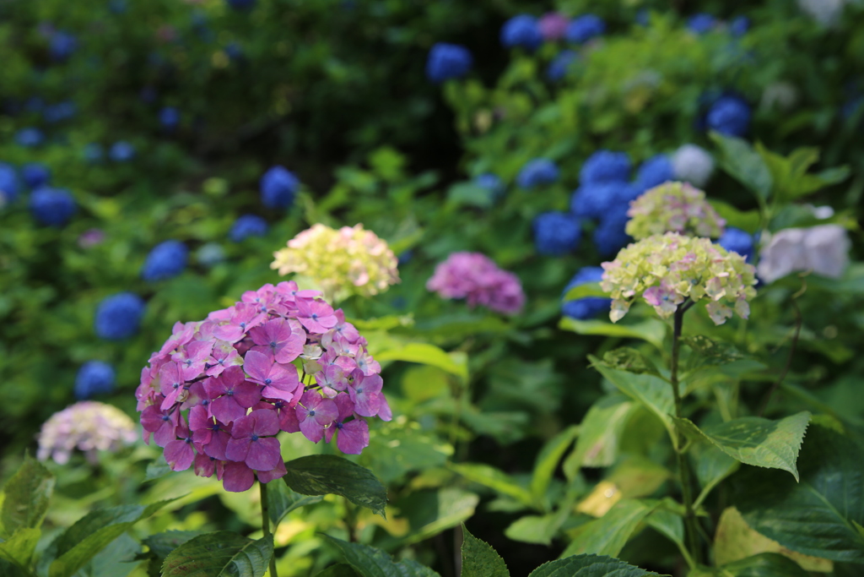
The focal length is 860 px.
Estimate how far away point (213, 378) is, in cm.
59.5
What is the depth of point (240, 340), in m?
0.626
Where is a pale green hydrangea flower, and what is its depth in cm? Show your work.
Pixel: (680, 278)
Edges: (604, 273), (754, 281)
Size in pixels = sqrt((754 - 604)**2 + (281 - 273)**2) = 150 px
Real size ~ 11.8 cm
Depth = focal length * real size / size in pixels = 860 * 11.8 / 150 = 67.7 cm
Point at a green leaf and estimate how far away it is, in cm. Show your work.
Pixel: (756, 440)
Edges: (682, 430), (799, 443)
Size in pixels = sqrt((799 - 682)**2 + (443 - 430)**2) = 118 px
Real size ~ 8.9 cm
Depth = focal length * real size / size in pixels = 860 * 8.9 / 118 = 64.9 cm
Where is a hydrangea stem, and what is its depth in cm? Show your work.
Pixel: (680, 438)
Edges: (680, 305), (693, 560)
Size in pixels = sqrt((693 - 680)**2 + (560 - 305)**2) = 255 px
Real size ~ 22.1 cm
Depth = focal length * real size / size in pixels = 860 * 22.1 / 255 = 74.5 cm
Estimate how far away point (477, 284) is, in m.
1.190
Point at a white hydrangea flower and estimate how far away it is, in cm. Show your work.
Pixel: (805, 253)
Edges: (759, 260), (851, 244)
Size in pixels = sqrt((851 - 759)**2 + (260 - 244)**2) = 93 px
Real size ~ 11.4 cm
Depth = focal length * real size / size in pixels = 860 * 11.4 / 93 = 105.4 cm
